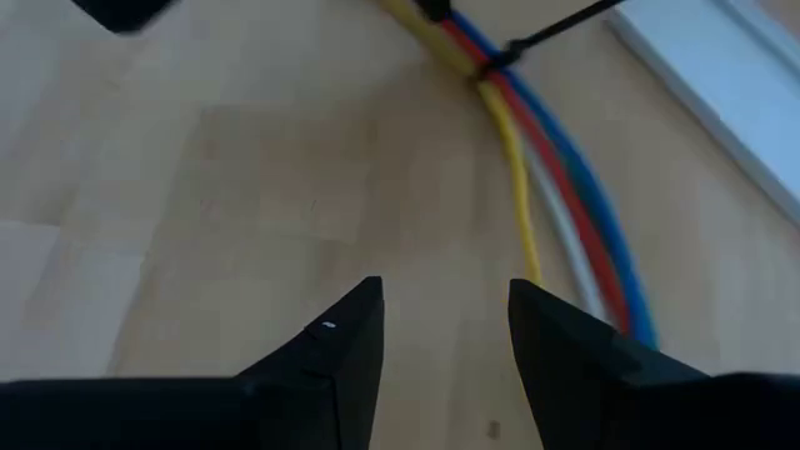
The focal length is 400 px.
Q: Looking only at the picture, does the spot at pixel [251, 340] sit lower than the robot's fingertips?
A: Yes.
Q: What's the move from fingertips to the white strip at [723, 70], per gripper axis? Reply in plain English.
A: 13.0cm to the right, 5.8cm up and 9.5cm forward, relative to the hand.
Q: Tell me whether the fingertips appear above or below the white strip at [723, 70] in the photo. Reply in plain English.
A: The fingertips appear below the white strip at [723, 70] in the photo.
